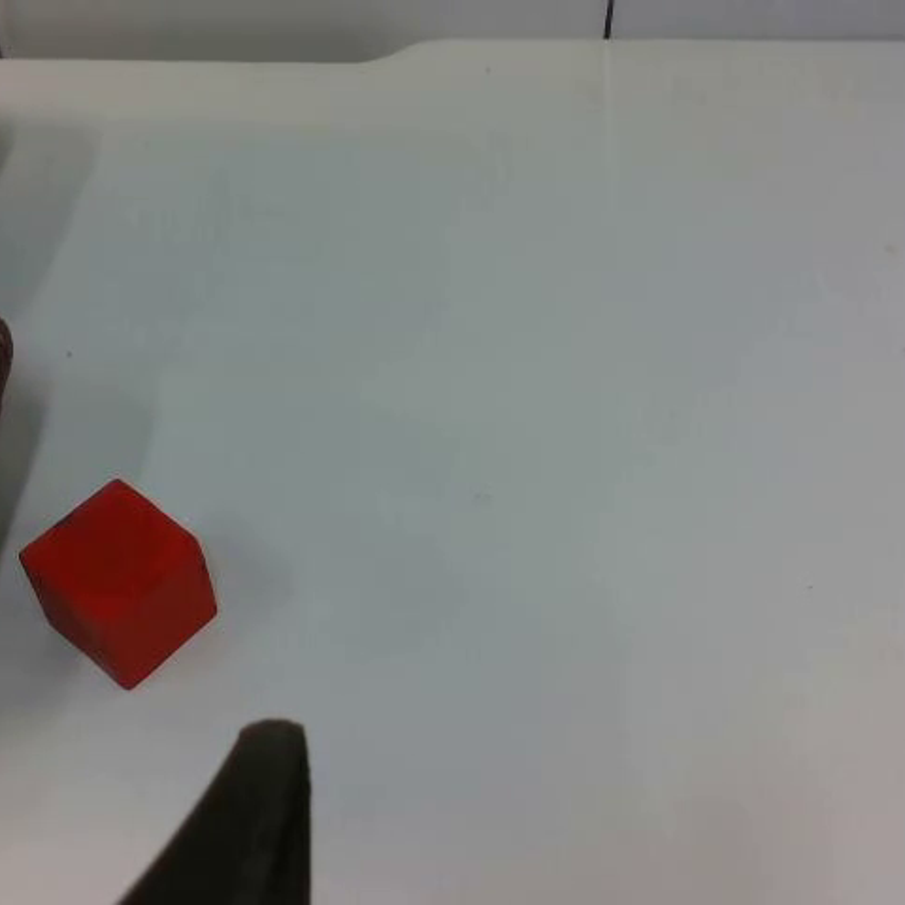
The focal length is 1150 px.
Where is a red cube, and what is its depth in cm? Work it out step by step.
Location: (119, 575)
Edges: (67, 516), (178, 645)
Apparent size = sqrt((178 - 67)**2 + (645 - 516)**2) = 170 px
Physical size ~ 6.5 cm
Distance = focal length * physical size / apparent size = 1150 * 6.5 / 170 = 44.0 cm
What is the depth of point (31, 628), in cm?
46.0
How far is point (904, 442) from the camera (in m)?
0.502
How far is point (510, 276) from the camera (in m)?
0.583
